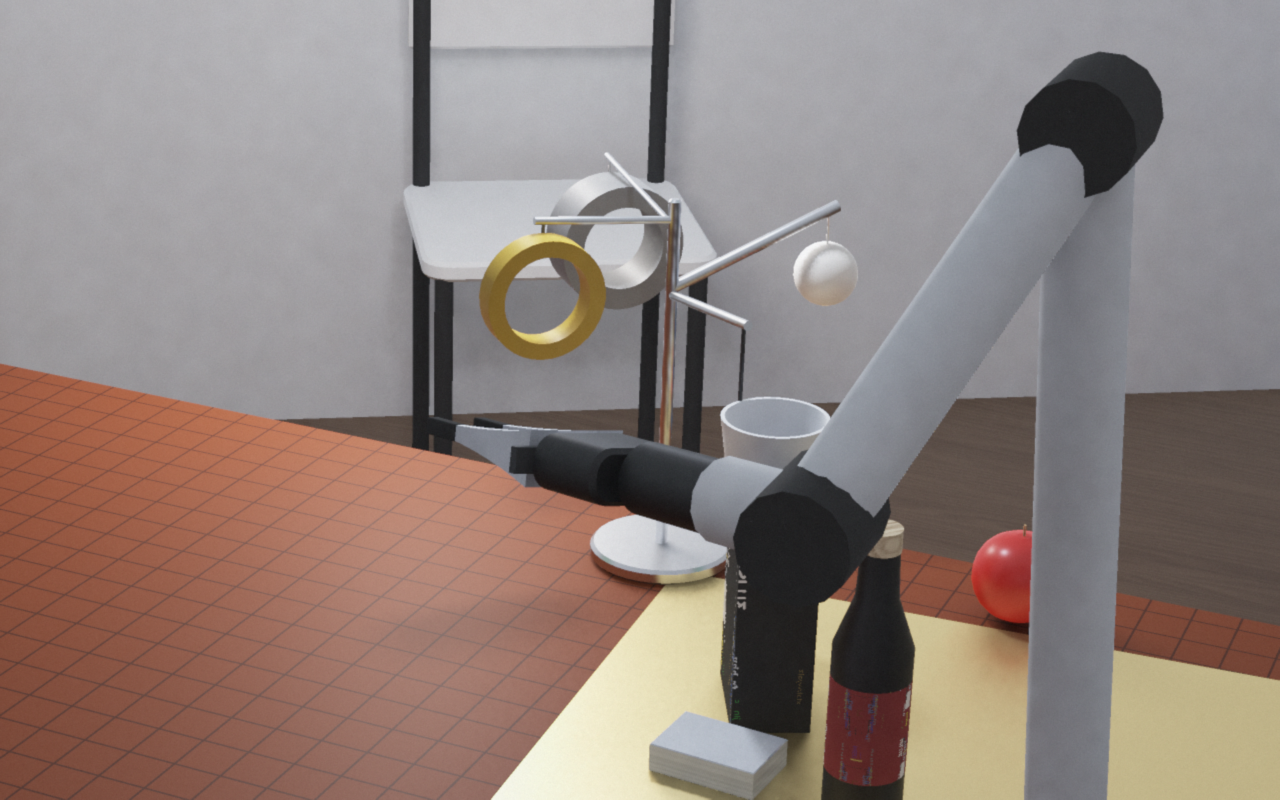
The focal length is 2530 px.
What's the distance to the bottle at x=870, y=684 from the camera position?
A) 1.79 meters
B) 2.69 meters

A

Depth ordering question: the ball at x=825, y=273 in front of point x=822, y=490 relative to the camera?
A) Yes
B) No

B

How far does point x=342, y=644 lie from the point of view of this shot?
A) 1.30 meters
B) 2.09 meters

B

How much distance separates the camera from point x=1078, y=89?
A) 1.31 meters
B) 0.19 meters
C) 0.69 meters
D) 0.37 meters

A

point x=794, y=677 or point x=608, y=501 nearer to camera
A) point x=608, y=501
B) point x=794, y=677

A

Quick one: depth of point x=598, y=212?
A) 2.24 meters
B) 1.30 meters

A

What's the distance to point x=746, y=731 from the camera position?
A) 2.73 meters
B) 1.92 meters

B

What's the length of the vector from the bottle at x=870, y=684 to the ball at x=825, y=273?
A) 0.73 meters
B) 0.52 meters
C) 0.36 meters
D) 1.04 meters

B

